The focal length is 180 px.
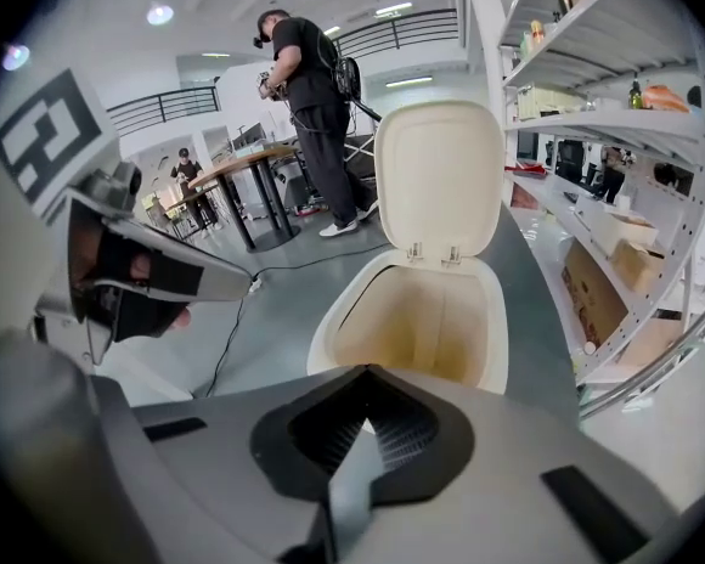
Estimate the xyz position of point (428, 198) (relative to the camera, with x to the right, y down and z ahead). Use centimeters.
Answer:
(11.8, -13.1, 25.8)

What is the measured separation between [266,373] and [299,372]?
139 millimetres

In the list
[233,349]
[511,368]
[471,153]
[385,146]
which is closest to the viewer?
[471,153]

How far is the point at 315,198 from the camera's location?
6.116 feet

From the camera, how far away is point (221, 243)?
217.4 centimetres

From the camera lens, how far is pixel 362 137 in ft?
6.341

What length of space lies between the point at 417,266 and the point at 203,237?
12.796 feet

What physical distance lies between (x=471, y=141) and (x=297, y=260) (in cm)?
119.5

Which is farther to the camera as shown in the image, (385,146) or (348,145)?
(348,145)

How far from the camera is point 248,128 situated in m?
3.138

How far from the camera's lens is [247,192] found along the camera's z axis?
2.411 meters

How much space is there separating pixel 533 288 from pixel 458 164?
0.788m

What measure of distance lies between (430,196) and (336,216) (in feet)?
3.828

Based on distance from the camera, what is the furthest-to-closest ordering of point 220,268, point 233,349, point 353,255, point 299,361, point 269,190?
point 269,190 > point 353,255 > point 233,349 > point 299,361 > point 220,268

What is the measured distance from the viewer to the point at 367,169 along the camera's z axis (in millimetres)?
2156

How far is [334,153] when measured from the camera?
3.401 ft

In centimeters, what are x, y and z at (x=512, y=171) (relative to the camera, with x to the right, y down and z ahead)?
(130.8, -91.0, 105.9)

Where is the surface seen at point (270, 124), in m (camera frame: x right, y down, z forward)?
(-1.593, -2.914, 2.671)

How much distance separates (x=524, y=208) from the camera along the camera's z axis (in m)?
1.401

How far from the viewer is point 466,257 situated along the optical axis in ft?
0.886

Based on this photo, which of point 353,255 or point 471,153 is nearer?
point 471,153

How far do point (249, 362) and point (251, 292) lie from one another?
0.510 metres
